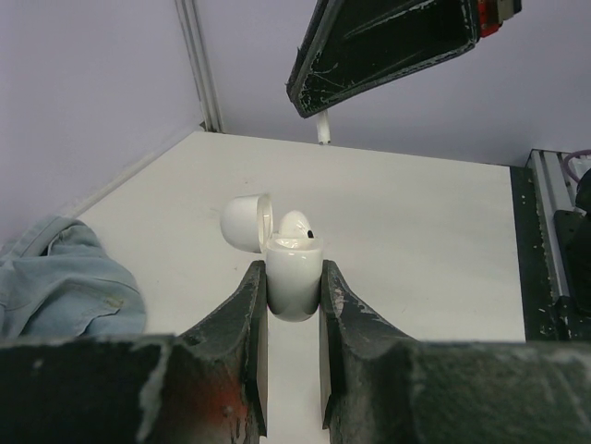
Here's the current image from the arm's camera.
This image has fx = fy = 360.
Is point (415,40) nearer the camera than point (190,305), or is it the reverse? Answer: point (415,40)
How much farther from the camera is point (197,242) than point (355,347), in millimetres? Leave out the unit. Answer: 486
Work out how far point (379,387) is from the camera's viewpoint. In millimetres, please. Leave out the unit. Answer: 50
